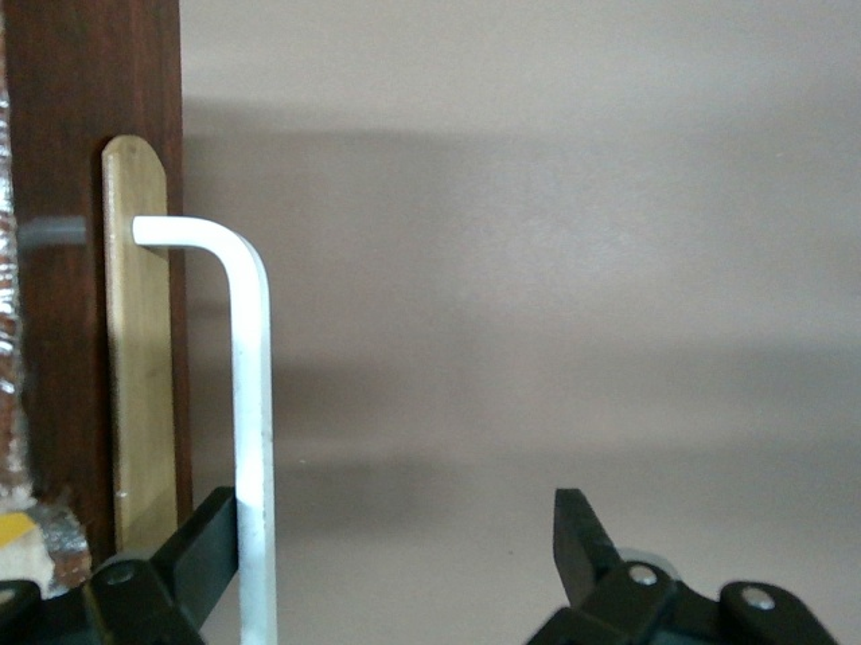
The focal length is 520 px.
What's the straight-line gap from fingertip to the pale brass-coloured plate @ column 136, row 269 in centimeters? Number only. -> 10.8
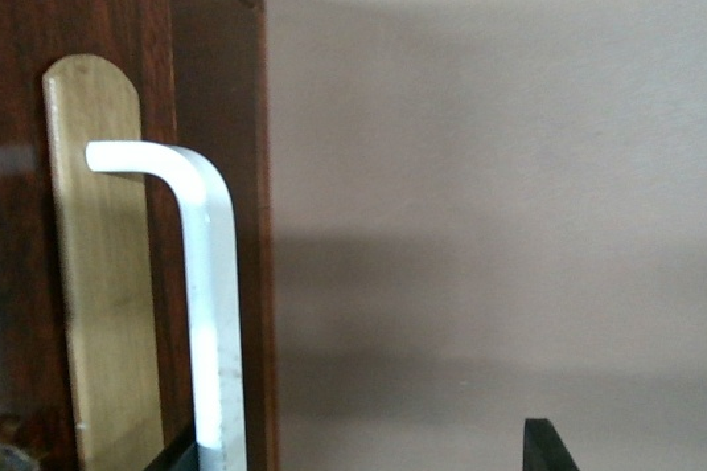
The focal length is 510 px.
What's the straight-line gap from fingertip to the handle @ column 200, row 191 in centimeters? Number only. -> 9.7
